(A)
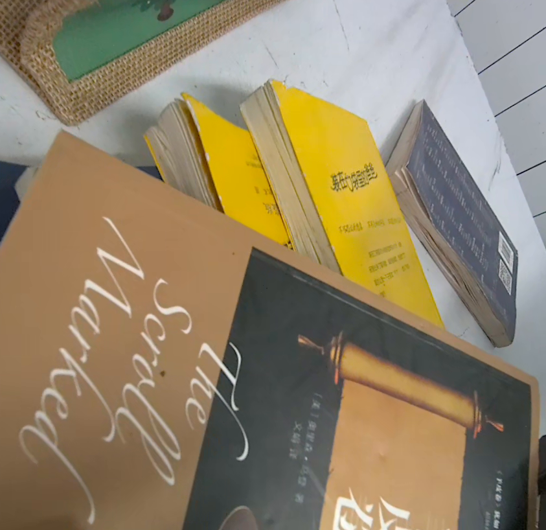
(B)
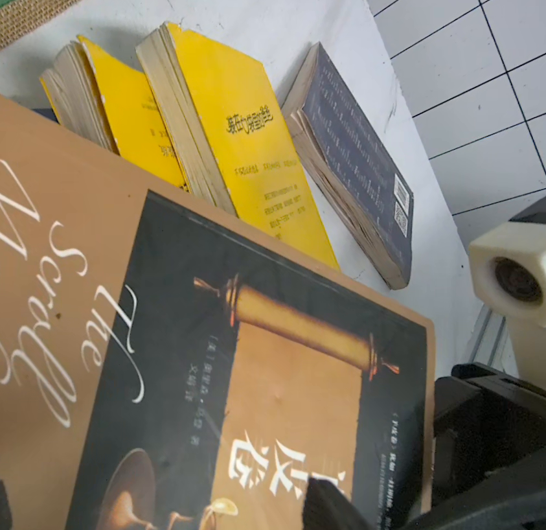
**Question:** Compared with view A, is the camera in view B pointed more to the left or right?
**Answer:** Right

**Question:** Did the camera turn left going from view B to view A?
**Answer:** Yes

